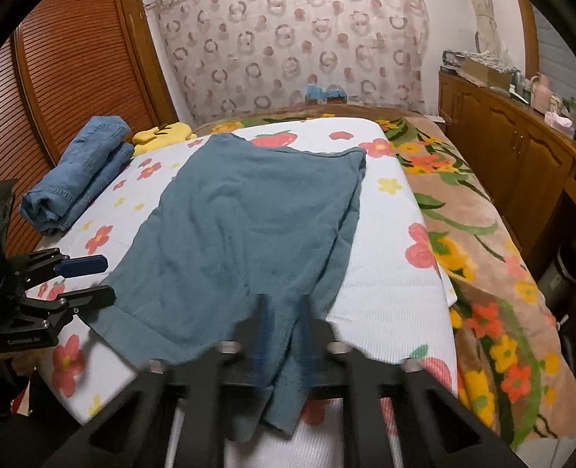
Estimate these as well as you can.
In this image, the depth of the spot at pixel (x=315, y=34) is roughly 1.326 meters.
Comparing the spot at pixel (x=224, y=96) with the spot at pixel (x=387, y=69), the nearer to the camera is the spot at pixel (x=387, y=69).
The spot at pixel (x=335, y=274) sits 0.138 meters from the camera.
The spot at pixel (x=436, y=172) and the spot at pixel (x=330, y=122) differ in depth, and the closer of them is the spot at pixel (x=330, y=122).
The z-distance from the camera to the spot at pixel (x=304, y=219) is 0.168 meters.
